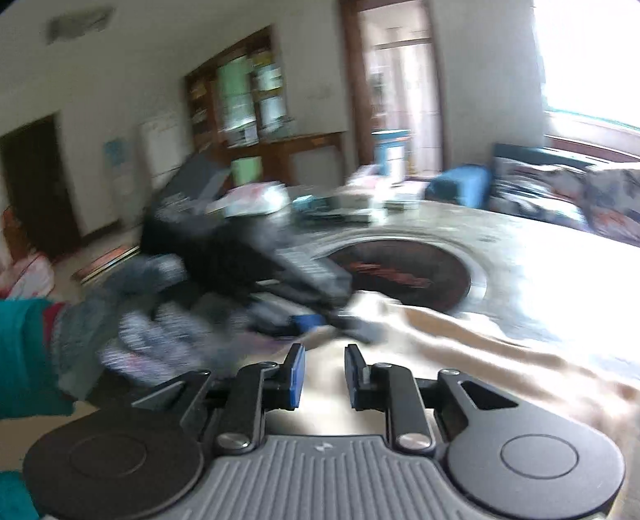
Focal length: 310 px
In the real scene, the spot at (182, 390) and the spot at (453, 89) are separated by 2.42 m, point to point.
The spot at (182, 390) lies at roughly 0.08 m from the camera.
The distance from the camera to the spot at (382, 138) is 3.11 m.
